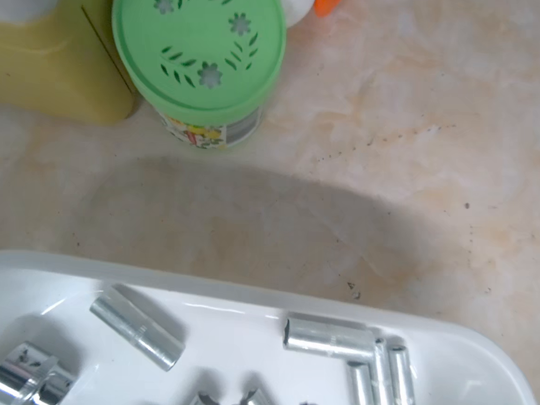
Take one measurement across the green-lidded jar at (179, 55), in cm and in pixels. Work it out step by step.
Real size ≈ 6.3 cm
Edge pixels: (119, 55), (283, 55)
Size in pixels = 283 - 119 = 164 px
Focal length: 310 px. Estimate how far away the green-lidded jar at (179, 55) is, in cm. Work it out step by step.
Depth = focal length × real size / size in pixels = 310 × 6.3 / 164 = 11.9 cm
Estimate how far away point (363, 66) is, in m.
0.190
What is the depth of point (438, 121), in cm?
19.6
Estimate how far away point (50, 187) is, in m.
0.161
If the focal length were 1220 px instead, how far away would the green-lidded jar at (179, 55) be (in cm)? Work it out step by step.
Depth = focal length × real size / size in pixels = 1220 × 6.3 / 164 = 46.9 cm
